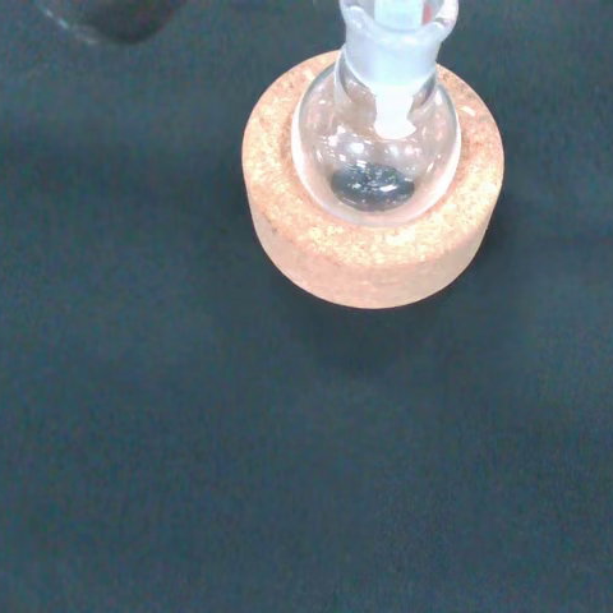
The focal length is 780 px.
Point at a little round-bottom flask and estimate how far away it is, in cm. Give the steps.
Pixel: (376, 124)
Opposite edges: (295, 113), (455, 113)
Size in the image = 455 - 295 = 160 px
Physical size ~ 4.7 cm
Distance from the camera = focal length * physical size / size in the image = 780 * 4.7 / 160 = 22.9 cm
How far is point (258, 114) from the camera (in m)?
0.236
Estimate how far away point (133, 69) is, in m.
0.276
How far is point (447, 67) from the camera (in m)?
0.285
